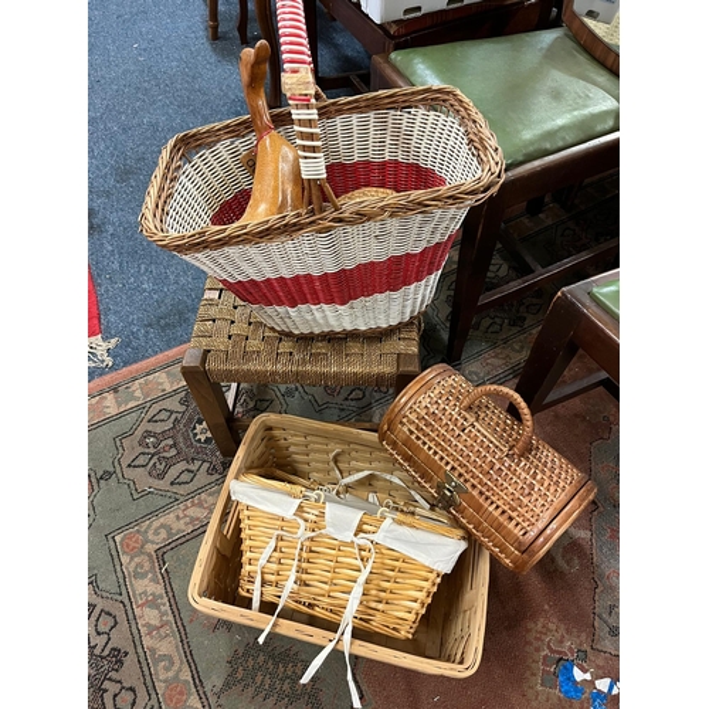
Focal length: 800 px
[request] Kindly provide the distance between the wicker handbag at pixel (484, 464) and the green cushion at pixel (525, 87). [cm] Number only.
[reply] 61
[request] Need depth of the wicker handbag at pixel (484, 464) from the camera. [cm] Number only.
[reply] 106
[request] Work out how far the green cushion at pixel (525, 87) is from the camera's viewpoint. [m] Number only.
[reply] 1.27
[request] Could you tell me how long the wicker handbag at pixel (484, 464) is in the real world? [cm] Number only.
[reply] 28
